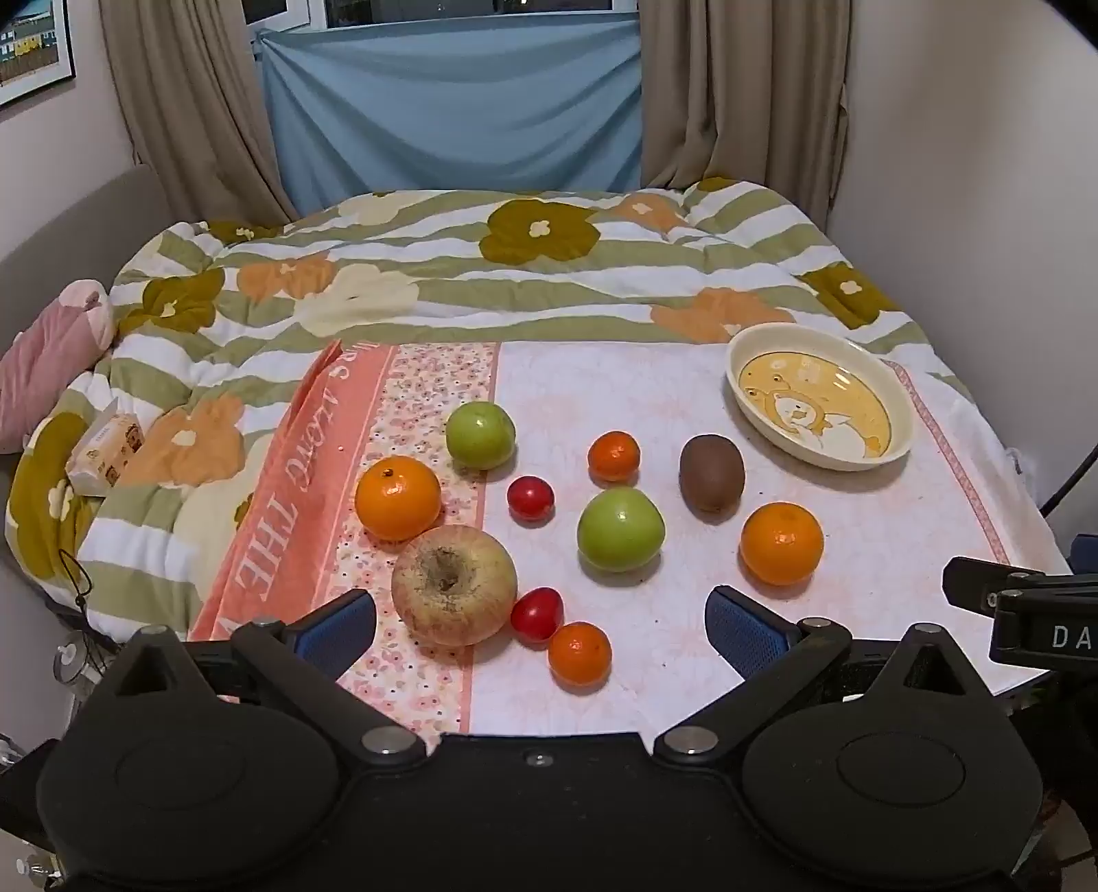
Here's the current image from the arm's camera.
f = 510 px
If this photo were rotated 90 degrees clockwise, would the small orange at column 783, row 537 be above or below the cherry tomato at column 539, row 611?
below
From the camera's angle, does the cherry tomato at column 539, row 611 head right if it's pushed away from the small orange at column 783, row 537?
no
